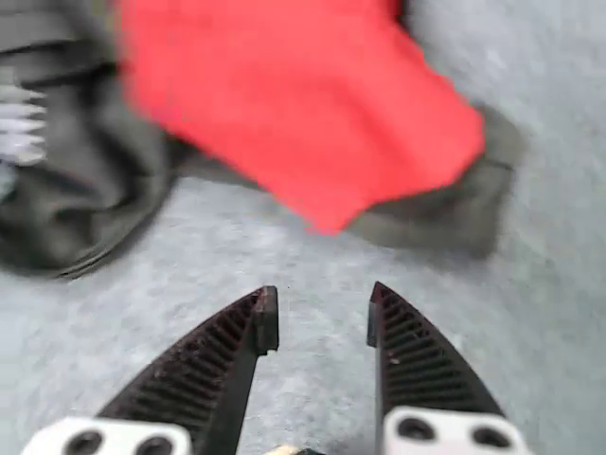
From the lens, the spot at (290, 439) is about 23.1 cm away.
Judging by eye, the spot at (311, 302) is 22.6 cm from the camera.
The distance separating the spot at (327, 411) and the spot at (311, 302) is roughly 5.9 cm.
The camera sees the spot at (327, 411) at a depth of 22.9 cm.
The spot at (444, 238) and the spot at (290, 439) sit about 13.3 cm from each other.
From the viewpoint of this photo, the spot at (301, 432) is 23.1 cm away.
The camera is separated from the spot at (24, 286) by 23.6 cm.
